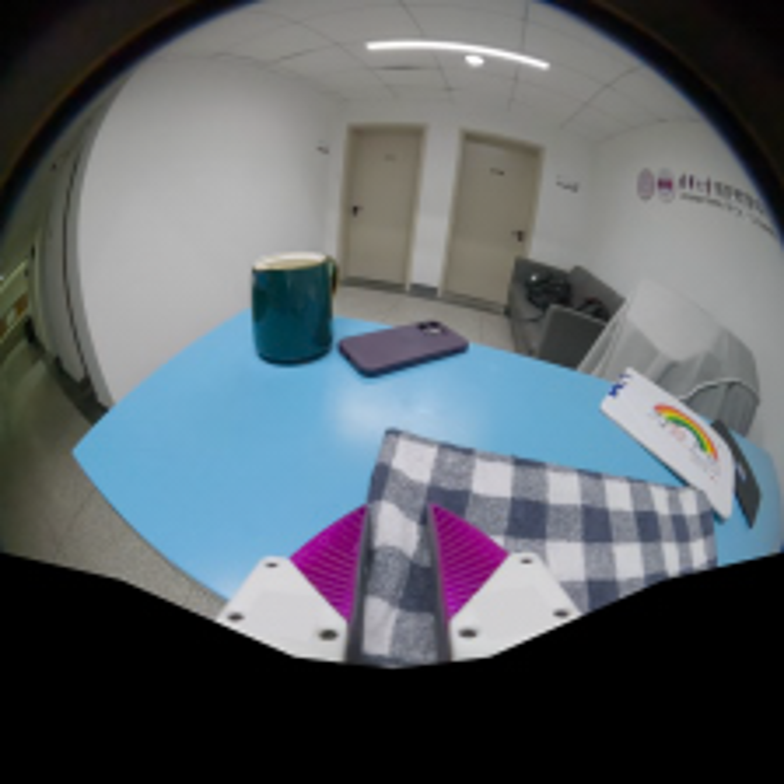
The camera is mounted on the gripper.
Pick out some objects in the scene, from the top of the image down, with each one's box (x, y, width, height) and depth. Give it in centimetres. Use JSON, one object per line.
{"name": "beige door", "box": [343, 130, 81, 154], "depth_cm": 285.2}
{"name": "beige door", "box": [444, 136, 95, 168], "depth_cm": 266.6}
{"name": "dark green mug", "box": [252, 252, 88, 112], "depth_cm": 29.4}
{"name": "gray sofa", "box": [508, 259, 115, 109], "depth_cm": 149.1}
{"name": "black bag", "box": [525, 273, 45, 39], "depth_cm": 228.8}
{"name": "black bag", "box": [574, 298, 35, 24], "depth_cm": 180.7}
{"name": "gray fabric cover", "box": [536, 304, 70, 64], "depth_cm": 147.5}
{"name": "purple smartphone", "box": [340, 322, 129, 52], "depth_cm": 36.2}

